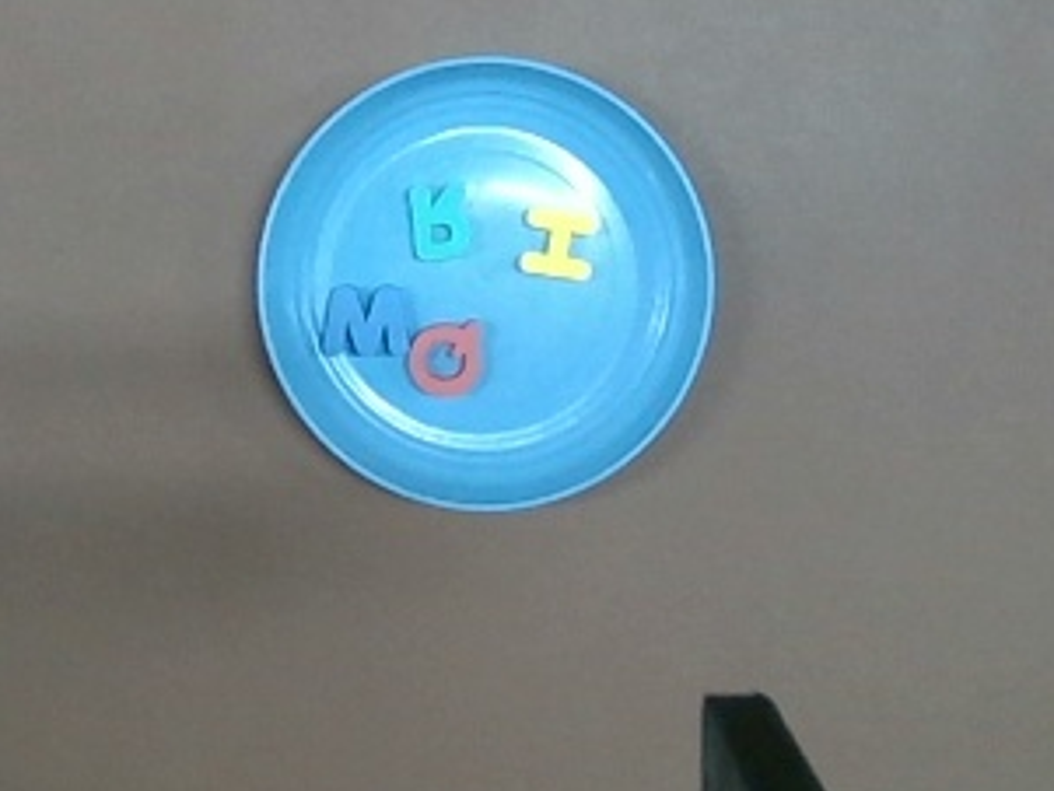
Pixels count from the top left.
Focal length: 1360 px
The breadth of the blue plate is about 19.7 centimeters.
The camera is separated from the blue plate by 60.8 centimeters.
